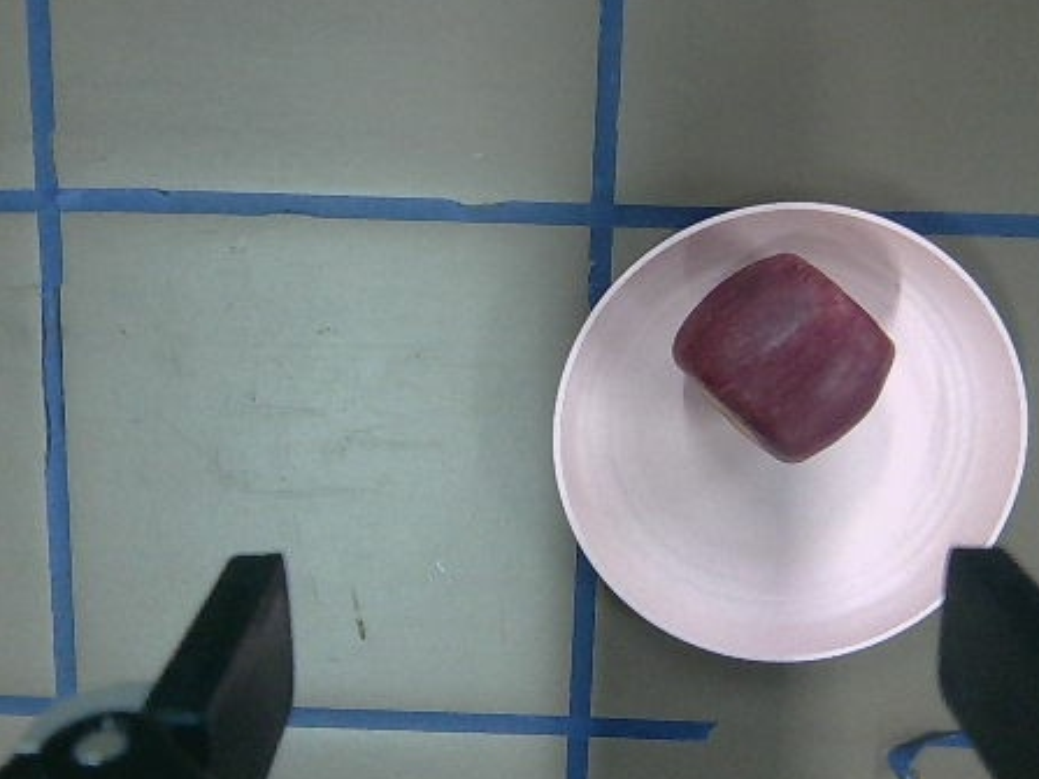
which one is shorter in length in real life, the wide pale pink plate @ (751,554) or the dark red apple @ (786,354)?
The dark red apple

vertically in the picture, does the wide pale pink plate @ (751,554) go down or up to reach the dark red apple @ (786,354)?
Up

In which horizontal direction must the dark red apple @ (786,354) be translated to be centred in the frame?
Left

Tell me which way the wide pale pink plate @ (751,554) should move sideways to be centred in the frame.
Left

